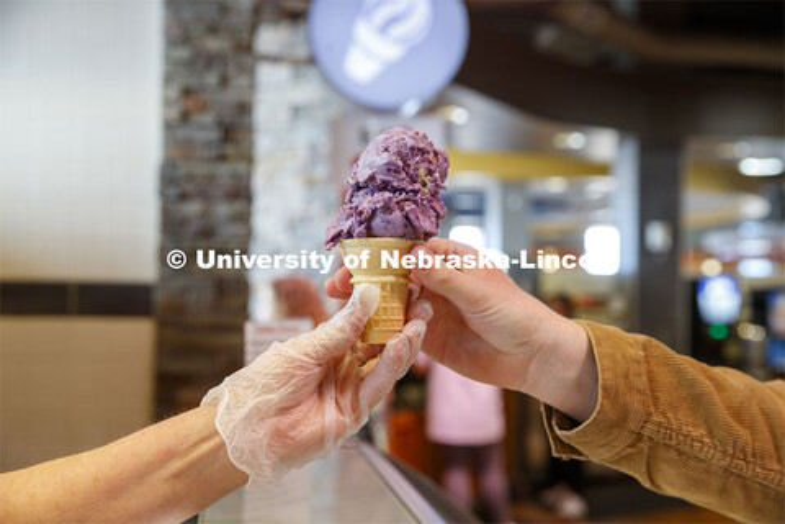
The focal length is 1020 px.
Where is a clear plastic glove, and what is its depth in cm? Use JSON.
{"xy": [311, 390], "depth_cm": 68.4}
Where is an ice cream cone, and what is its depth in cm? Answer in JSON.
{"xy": [383, 282], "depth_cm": 69.4}
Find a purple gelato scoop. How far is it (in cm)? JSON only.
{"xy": [393, 190], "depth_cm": 70.3}
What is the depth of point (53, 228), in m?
0.763
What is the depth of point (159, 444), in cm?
68.5
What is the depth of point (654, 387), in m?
0.772
